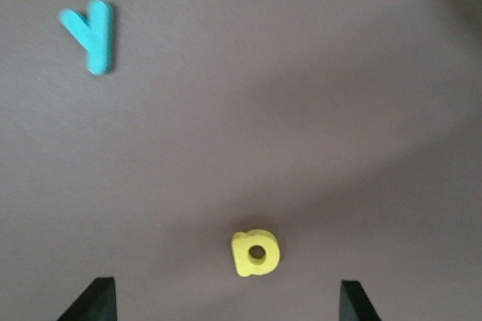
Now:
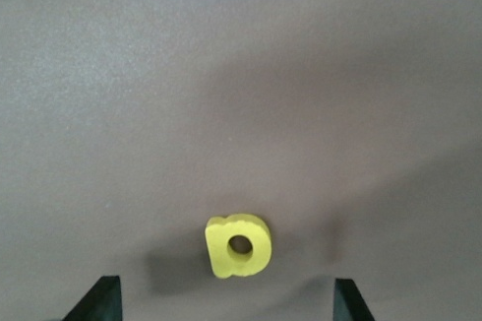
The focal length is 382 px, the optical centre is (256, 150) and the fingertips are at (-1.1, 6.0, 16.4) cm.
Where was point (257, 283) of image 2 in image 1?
[269, 279]
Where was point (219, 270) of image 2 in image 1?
[242, 271]
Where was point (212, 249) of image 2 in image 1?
[237, 256]
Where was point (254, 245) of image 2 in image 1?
[267, 252]
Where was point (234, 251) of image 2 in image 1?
[252, 257]
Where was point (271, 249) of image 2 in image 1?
[279, 254]
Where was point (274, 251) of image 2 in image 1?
[282, 256]
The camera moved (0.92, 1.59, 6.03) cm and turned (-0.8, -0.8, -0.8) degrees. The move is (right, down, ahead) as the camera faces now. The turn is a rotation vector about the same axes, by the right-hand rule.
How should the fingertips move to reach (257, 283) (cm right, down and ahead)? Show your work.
Same point in image 1: (269, 279)
Lens distortion: small
Corrected for the turn = (269, 279) rotated by (0.8, 0.8, 0.8) degrees = (273, 273)
Shift in x = 273 - 257 = 16 px
Pixels from centre = 273 - 256 = 17 px
Depth = (focal length * move right - pixels from centre * move ahead) / shift = (382 * 0.92 - 17 * 6.03) / 16 = (351.44 - 102.51) / 16 = 248.93 / 16 = 15.6 cm
Right of the camera = (x - centre x) * depth / focal length = (257 - 256) * 15.6 / 382 = 0.0 cm
Down from the camera = (y - centre y) * depth / focal length = (283 - 150) * 15.6 / 382 = 5.4 cm
From the fingertips = (right, down, depth) - fingertips = (0.0, 5.4, 15.6) - (-1.1, 6.0, 16.4) = (1.1, -0.6, -0.8) cm
Between the fingers? yes
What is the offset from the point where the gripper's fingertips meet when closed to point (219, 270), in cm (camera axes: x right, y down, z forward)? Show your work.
Same point in image 1: (242, 271)
Lens distortion: small
Corrected for the turn = (242, 271) rotated by (0.8, 0.8, 0.8) degrees = (246, 265)
Shift in x = 246 - 219 = 27 px
Pixels from centre = 246 - 256 = -10 px
Depth = (focal length * move right - pixels from centre * move ahead) / shift = (382 * 0.92 - (-10) * 6.03) / 27 = (351.44 - (-60.3)) / 27 = 411.74 / 27 = 15.2 cm
Right of the camera = (x - centre x) * depth / focal length = (219 - 256) * 15.2 / 382 = -1.5 cm
Down from the camera = (y - centre y) * depth / focal length = (270 - 150) * 15.2 / 382 = 4.8 cm
From the fingertips = (right, down, depth) - fingertips = (-1.5, 4.8, 15.2) - (-1.1, 6.0, 16.4) = (-0.4, -1.2, -1.2) cm
Between the fingers? maybe
